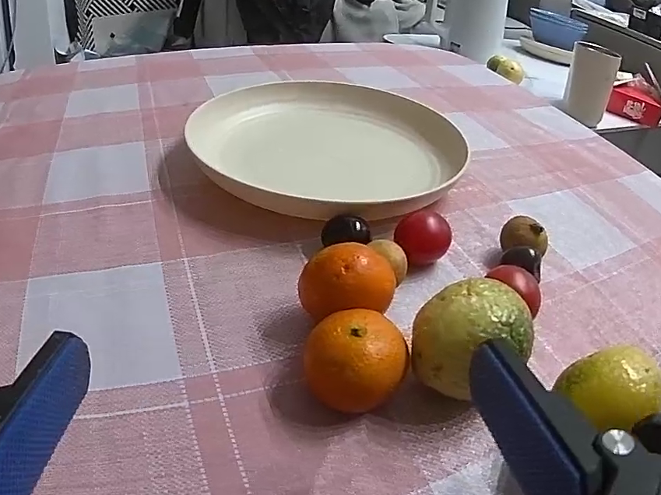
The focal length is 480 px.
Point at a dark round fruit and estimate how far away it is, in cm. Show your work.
Location: (344, 228)
Opposite edges: (323, 231), (369, 228)
Size in pixels = sqrt((369 - 323)**2 + (231 - 228)**2) = 46 px
Physical size ~ 2.9 cm
Depth = focal length * physical size / size in pixels = 480 * 2.9 / 46 = 30.3 cm
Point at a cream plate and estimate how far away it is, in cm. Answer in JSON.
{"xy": [310, 150], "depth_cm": 41.8}
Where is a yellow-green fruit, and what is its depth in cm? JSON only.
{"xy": [474, 312], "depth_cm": 18.2}
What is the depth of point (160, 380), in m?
0.214
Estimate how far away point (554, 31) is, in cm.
126.7
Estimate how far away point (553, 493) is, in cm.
6.8
